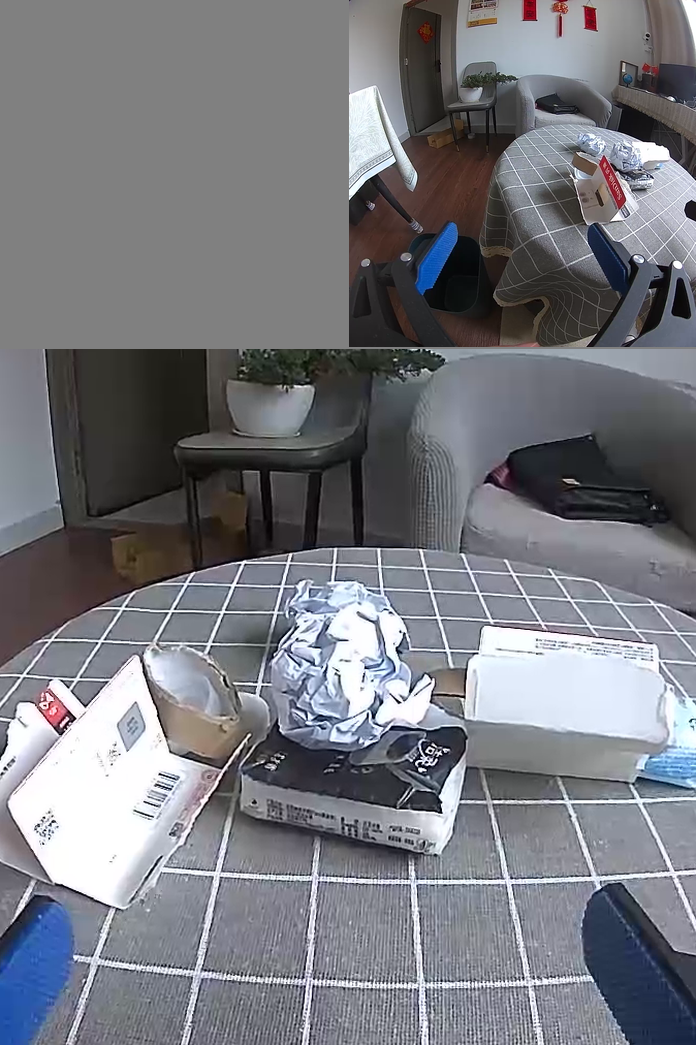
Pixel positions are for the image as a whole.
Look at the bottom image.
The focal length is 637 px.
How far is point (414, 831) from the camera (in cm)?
20.3
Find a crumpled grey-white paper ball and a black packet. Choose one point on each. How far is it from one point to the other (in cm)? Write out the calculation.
Crumpled grey-white paper ball: at (343, 674), depth ≈ 21.3 cm
Black packet: at (360, 791), depth ≈ 20.9 cm
Difference across the image ≈ 3.9 cm
Depth difference = 21.3 - 20.9 = 0.4 cm
Straight-line distance = sqrt(difference across the image^2 + depth difference^2) = sqrt(3.9^2 + 0.4^2) = 3.9 cm
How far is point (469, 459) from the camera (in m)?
1.094
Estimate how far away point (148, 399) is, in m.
2.480
